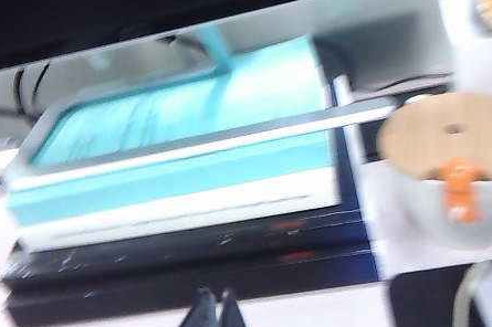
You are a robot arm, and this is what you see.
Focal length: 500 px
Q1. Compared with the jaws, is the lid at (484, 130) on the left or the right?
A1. right

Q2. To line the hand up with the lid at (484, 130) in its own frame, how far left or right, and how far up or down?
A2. 15.7 centimetres to the right and 12.1 centimetres down

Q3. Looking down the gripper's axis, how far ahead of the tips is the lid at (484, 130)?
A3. about 23.4 centimetres

